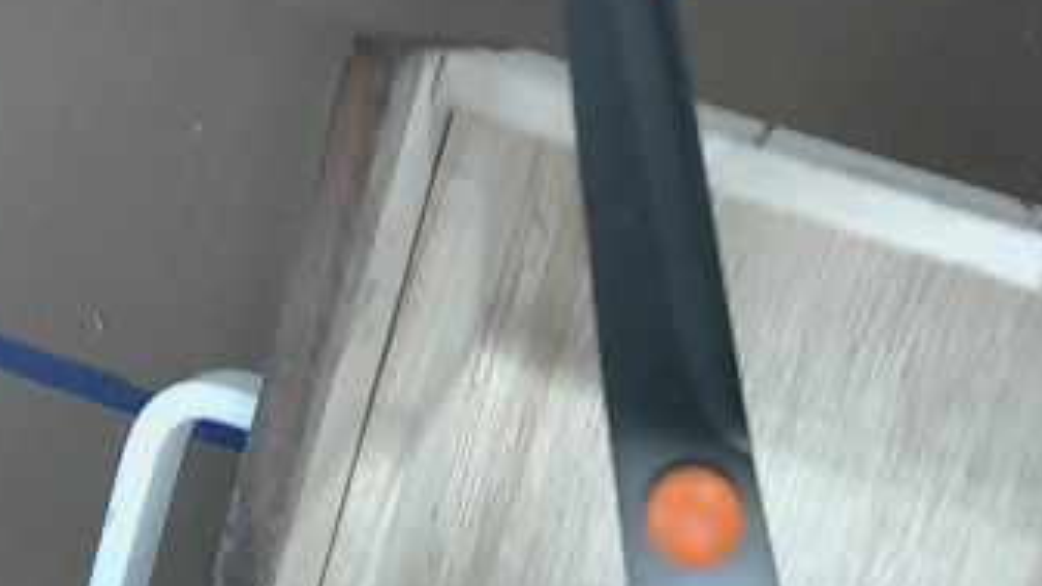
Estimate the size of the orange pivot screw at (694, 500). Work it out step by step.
Physical size ~ 1.0 cm
Edges: (694, 466), (694, 565)
Apparent size = 565 - 466 = 99 px
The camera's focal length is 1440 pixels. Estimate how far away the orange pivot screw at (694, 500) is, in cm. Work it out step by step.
Distance = focal length * physical size / apparent size = 1440 * 1.0 / 99 = 14.5 cm
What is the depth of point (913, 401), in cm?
28.7
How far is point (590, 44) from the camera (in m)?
0.15
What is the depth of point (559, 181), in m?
0.30
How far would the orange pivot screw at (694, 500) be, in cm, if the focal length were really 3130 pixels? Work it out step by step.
Distance = focal length * physical size / apparent size = 3130 * 1.0 / 99 = 31.6 cm
